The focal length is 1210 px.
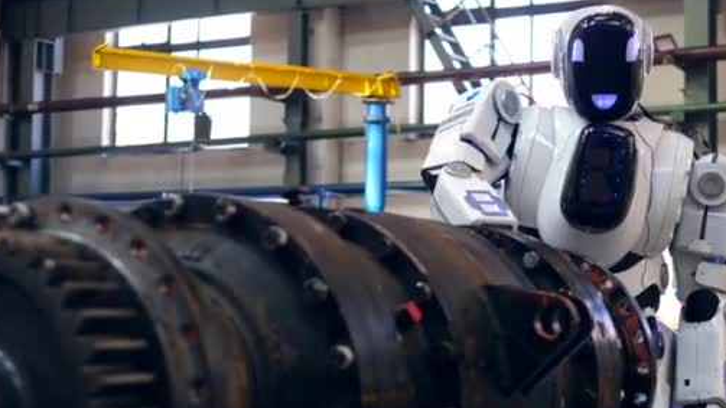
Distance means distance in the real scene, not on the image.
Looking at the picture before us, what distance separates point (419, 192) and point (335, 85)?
1853mm

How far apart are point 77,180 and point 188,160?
1.88m

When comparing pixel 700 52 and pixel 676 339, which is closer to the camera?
pixel 676 339

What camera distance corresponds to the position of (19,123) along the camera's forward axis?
14911 millimetres

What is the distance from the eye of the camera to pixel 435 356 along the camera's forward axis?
1.28 metres

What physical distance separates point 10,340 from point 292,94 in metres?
11.7

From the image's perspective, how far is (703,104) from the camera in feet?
34.0

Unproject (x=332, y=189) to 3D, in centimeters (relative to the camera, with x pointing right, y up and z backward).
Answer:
(-31, 15, -1227)

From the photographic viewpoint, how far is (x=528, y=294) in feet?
4.51

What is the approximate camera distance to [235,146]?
13.3 m

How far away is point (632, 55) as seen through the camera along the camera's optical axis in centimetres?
328

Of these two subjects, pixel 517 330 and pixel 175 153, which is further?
pixel 175 153

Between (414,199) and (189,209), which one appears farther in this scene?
(414,199)

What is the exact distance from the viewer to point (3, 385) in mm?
944

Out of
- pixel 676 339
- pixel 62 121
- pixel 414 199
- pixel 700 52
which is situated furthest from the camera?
pixel 62 121

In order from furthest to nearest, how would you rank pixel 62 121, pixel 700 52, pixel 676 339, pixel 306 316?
pixel 62 121 > pixel 700 52 > pixel 676 339 > pixel 306 316

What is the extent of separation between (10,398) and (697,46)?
10.0m

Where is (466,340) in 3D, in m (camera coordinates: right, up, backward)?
(0.11, -0.15, -1.32)

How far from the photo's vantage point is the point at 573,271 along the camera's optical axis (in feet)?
5.64

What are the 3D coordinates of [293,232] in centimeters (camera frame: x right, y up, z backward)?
(-7, -3, -120)

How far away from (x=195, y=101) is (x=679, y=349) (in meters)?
6.88

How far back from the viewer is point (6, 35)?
14767 millimetres

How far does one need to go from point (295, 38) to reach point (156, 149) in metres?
2.09
